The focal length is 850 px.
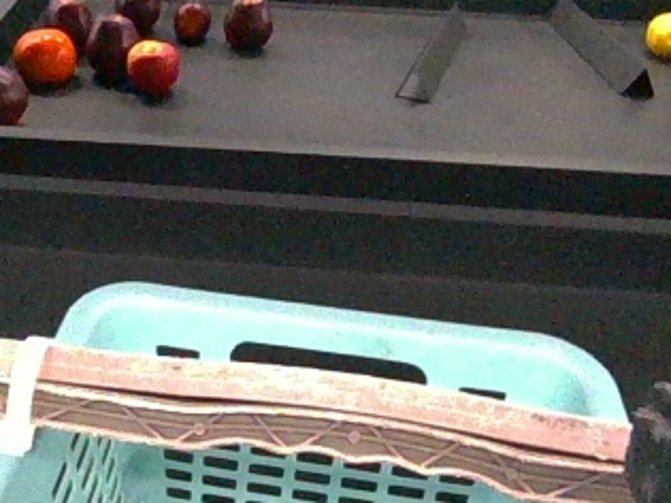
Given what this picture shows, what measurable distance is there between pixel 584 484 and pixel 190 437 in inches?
4.50

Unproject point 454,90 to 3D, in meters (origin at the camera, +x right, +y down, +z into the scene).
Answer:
(0.174, -0.240, 1.304)

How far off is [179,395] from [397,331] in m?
0.228

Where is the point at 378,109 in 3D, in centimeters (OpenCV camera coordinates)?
(5.7, -20.0, 121.9)

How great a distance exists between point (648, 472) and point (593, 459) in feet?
0.530

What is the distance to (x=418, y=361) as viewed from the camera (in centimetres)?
47.6

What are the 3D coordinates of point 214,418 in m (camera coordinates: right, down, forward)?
(-0.037, 0.050, 0.254)

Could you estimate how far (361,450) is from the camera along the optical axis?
257mm

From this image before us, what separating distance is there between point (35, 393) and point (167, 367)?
0.137ft

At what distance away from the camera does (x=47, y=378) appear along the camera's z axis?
0.256m

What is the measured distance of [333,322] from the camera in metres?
0.470

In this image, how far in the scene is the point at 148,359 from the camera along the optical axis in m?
0.262

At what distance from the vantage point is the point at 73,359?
26.0 centimetres

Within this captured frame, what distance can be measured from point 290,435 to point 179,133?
88.8cm

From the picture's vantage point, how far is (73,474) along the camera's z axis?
41.2cm

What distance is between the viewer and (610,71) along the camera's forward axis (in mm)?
1383

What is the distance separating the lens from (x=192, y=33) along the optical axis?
1378 millimetres
